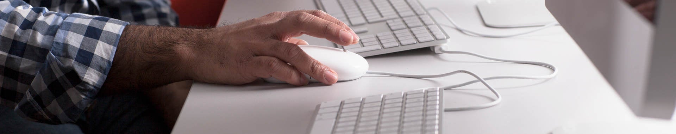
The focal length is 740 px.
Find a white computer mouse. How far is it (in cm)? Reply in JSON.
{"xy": [335, 61], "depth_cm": 75.1}
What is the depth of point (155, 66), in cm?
82.0
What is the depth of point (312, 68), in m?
0.739
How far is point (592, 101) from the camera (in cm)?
67.9
